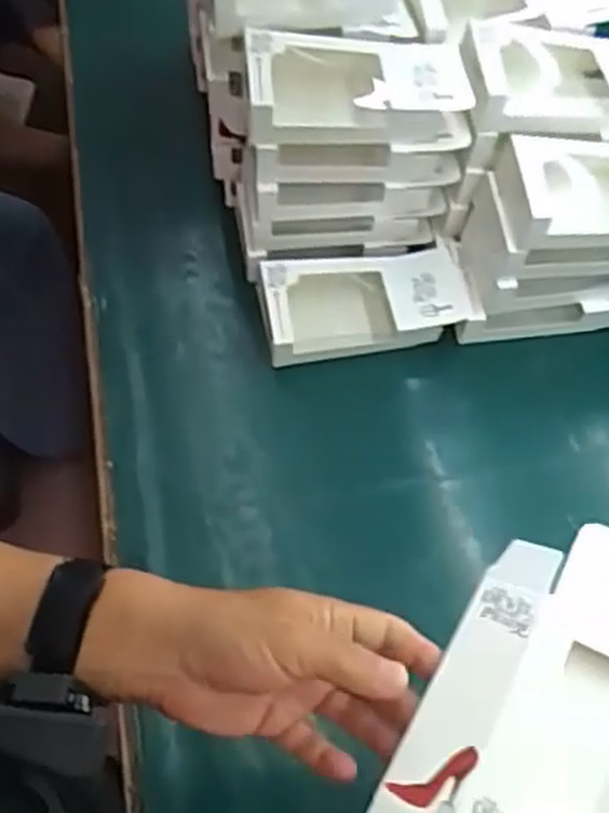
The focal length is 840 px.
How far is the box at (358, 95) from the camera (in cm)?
71.6
